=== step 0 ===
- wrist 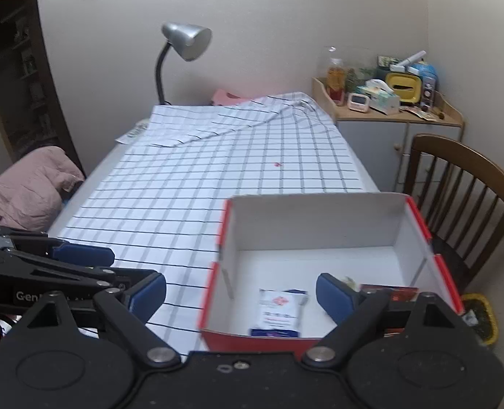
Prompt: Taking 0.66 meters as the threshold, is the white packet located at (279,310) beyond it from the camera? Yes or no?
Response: No

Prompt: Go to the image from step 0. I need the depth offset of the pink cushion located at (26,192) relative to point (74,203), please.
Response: Around 0.231 meters

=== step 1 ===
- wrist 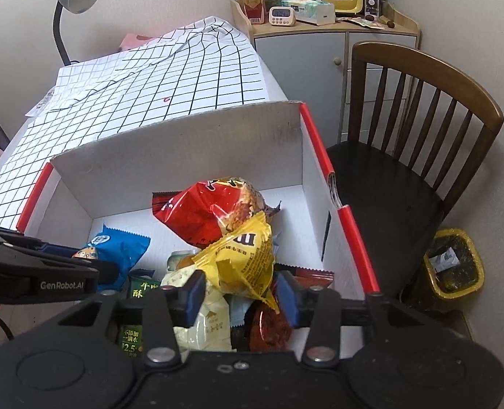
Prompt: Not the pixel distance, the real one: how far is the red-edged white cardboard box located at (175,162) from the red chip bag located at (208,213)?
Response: Around 0.085 meters

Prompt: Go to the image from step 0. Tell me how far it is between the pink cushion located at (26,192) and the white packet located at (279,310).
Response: Around 1.148 meters

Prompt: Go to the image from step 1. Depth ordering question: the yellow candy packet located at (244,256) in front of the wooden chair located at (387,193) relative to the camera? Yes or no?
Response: Yes

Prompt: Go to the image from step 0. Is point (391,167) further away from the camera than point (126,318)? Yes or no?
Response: Yes

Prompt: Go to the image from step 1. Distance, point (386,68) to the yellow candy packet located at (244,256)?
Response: Around 0.732 meters

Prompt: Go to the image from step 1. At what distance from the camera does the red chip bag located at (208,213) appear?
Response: Around 0.216 meters

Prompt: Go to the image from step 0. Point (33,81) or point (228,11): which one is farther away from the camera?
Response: Point (33,81)

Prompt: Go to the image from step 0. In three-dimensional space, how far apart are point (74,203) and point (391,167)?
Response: Around 1.112 meters

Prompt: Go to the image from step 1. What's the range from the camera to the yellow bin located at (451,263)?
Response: Around 0.716 meters

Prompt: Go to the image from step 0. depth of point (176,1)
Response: Around 0.876 meters

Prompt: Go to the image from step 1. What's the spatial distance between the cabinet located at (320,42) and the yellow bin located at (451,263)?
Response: Around 0.828 meters

